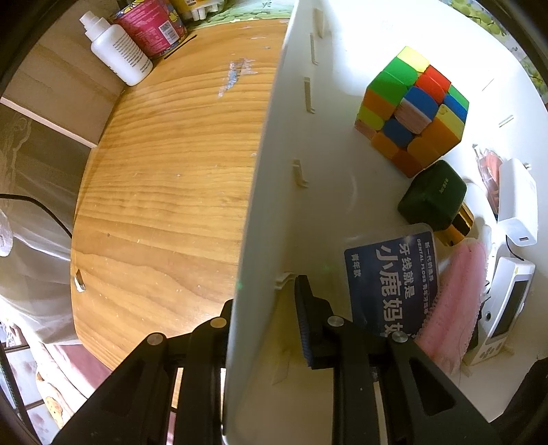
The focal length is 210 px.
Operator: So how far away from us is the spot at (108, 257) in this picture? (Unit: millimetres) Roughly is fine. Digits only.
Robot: 216
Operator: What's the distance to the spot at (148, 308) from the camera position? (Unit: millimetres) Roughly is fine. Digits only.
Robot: 201
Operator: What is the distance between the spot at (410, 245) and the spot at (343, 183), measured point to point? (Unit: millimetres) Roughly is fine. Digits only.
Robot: 79
